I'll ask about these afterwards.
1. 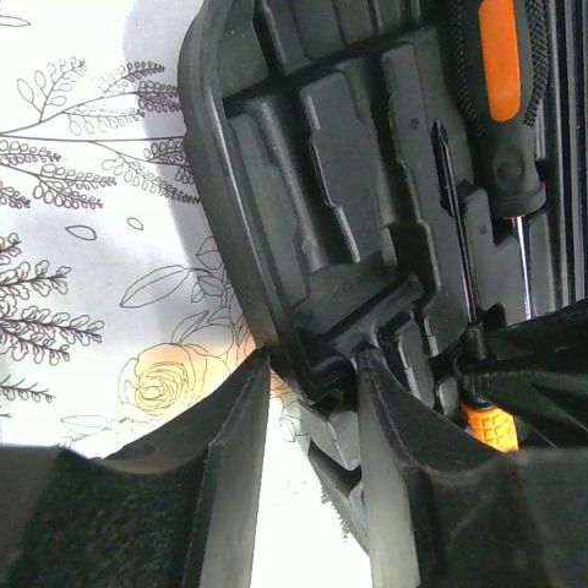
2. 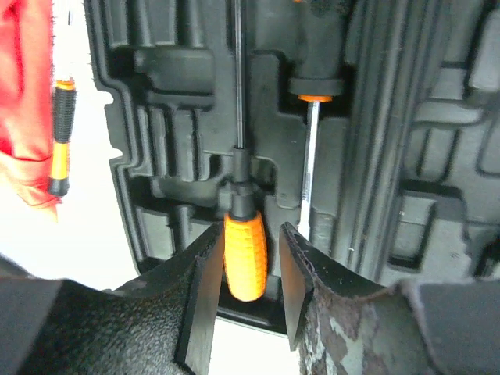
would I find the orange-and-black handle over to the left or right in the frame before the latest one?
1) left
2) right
2
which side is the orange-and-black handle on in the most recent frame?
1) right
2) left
2
